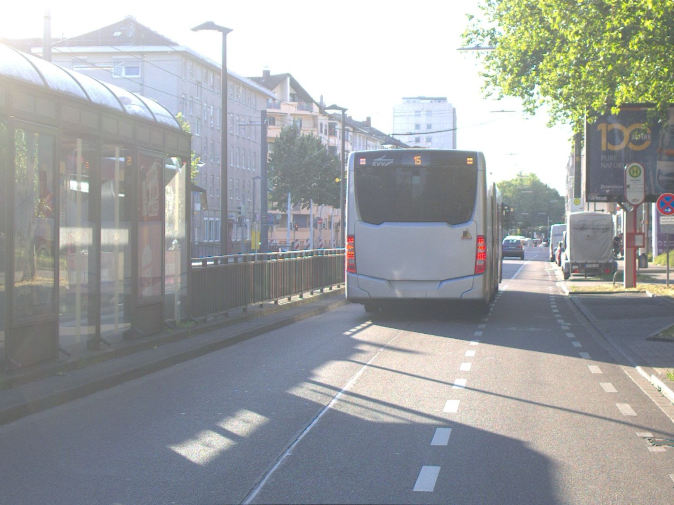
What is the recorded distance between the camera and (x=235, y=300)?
21811 mm

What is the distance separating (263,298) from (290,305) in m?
1.90

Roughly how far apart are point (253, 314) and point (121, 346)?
23.4 feet

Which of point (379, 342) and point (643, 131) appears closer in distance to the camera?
point (379, 342)

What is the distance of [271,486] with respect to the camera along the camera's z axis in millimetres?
8686

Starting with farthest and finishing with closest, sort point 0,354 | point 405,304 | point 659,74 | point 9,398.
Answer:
point 659,74
point 405,304
point 0,354
point 9,398

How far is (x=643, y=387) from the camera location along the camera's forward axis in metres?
15.1

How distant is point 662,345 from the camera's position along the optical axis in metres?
20.5

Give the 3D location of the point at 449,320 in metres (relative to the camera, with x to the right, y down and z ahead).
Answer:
(2.07, 1.24, 26.54)

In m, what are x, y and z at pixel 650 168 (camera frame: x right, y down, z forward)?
(8.55, -2.28, 39.51)

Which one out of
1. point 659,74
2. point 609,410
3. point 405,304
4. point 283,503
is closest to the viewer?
point 283,503

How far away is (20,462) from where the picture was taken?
30.6 ft

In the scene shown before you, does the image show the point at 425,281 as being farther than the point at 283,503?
Yes

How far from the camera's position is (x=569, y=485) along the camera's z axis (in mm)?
9173

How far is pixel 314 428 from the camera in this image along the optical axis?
11521 mm

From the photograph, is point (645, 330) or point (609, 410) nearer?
point (609, 410)

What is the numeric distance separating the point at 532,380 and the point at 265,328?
6560 mm

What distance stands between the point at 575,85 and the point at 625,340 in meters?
20.6

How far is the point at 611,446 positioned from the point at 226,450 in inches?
114

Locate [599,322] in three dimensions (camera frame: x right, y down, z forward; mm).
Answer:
(4880, 1290, 26959)

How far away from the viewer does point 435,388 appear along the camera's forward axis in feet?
48.1

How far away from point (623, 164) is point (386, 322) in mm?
18217

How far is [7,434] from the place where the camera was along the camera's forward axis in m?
10.6
